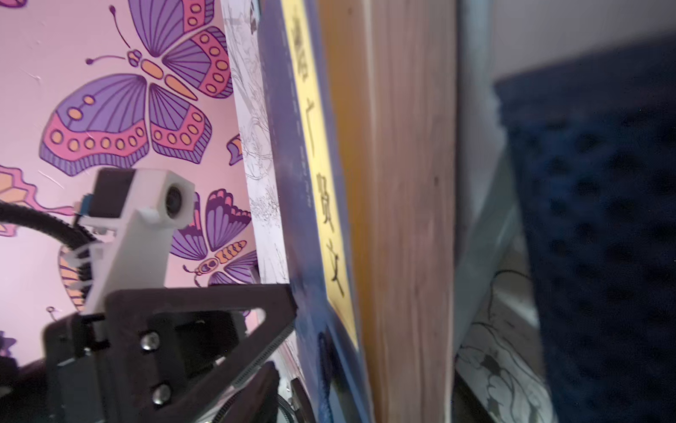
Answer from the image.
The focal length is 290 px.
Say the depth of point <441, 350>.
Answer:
6 centimeters
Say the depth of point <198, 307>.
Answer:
13 centimeters
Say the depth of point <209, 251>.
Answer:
50 centimeters
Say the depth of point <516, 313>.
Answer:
9 centimeters
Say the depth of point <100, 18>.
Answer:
33 centimeters
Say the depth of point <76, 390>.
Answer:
11 centimeters
